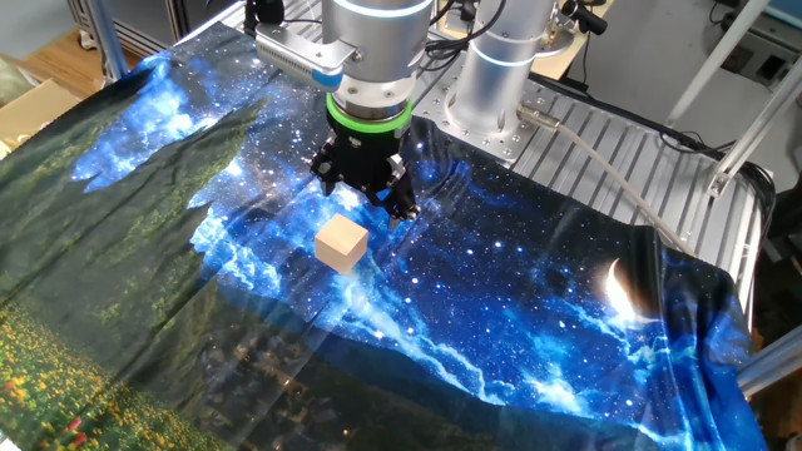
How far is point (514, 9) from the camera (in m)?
0.935
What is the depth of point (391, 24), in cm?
48.3
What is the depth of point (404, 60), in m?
0.512
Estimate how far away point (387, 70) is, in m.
0.514
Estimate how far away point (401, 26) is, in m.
0.484
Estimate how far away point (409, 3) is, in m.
0.464
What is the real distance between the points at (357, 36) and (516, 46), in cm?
57.6
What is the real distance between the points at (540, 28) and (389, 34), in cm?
57.4
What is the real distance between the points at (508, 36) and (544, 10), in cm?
7.1
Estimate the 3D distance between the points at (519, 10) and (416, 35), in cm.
50.7
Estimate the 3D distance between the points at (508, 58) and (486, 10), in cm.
9.0
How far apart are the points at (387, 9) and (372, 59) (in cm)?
5.0
